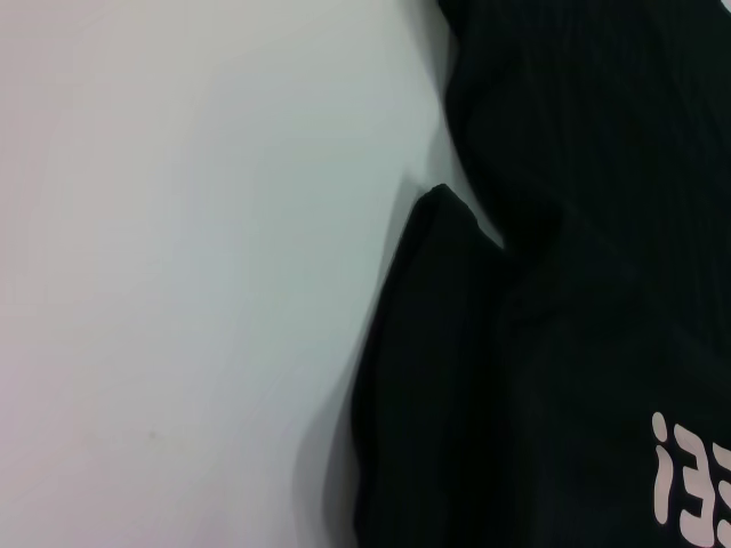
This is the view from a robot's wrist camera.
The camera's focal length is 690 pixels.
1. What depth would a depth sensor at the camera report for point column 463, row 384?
23.7 cm.
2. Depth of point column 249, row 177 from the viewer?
20.3 cm.
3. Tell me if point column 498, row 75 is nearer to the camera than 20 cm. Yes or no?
No.
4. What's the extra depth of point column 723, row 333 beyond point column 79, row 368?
24.5 cm.
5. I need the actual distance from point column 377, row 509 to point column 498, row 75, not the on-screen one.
20.1 cm.
